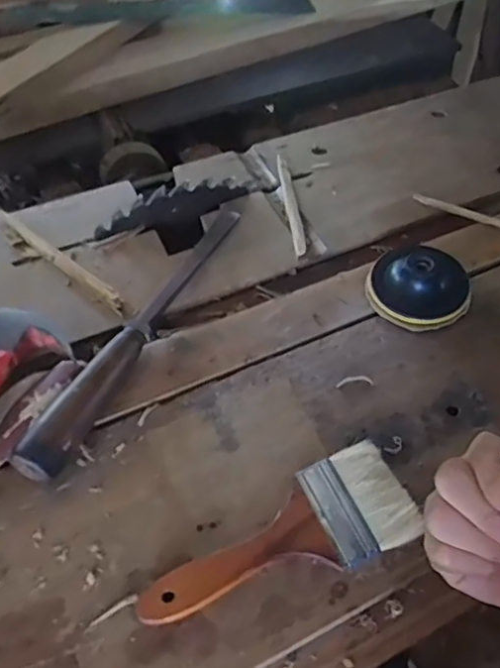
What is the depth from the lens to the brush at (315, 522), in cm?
40.0
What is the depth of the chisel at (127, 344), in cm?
50.6
